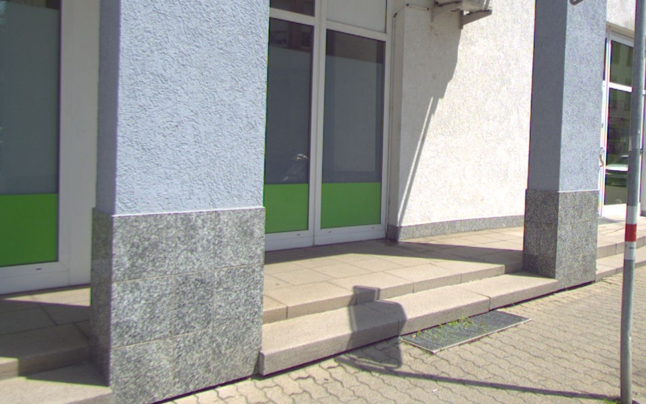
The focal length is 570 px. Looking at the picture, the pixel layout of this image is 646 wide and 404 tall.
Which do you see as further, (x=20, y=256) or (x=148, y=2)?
(x=20, y=256)

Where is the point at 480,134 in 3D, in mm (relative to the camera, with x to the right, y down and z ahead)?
(2020, -830, 7127)

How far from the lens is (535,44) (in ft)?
17.4

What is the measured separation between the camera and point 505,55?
727 cm

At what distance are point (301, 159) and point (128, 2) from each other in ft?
10.3

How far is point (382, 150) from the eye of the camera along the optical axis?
634 centimetres

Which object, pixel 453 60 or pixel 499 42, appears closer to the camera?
pixel 453 60

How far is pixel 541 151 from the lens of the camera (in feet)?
17.6

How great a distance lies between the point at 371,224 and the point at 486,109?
2232mm

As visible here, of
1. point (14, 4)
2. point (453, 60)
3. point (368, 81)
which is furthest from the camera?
point (453, 60)

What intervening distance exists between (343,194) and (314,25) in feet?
5.62

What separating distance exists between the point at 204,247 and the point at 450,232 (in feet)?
10.0

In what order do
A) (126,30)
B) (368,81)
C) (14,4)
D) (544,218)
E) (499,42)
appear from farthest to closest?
(499,42) → (368,81) → (544,218) → (14,4) → (126,30)

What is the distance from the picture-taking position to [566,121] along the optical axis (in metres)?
5.17

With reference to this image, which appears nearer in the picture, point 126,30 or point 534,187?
point 126,30

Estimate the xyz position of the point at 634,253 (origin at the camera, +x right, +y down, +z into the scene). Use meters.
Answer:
(3.83, 0.62, 6.71)

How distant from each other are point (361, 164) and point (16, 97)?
3338mm

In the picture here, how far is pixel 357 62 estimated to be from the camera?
6.06m

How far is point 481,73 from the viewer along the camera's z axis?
7.02 m

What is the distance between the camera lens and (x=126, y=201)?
9.42 ft

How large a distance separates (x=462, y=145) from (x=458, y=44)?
1.20m

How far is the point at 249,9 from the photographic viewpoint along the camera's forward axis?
10.3ft

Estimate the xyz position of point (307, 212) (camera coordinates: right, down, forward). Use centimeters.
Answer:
(-14, 10, 583)
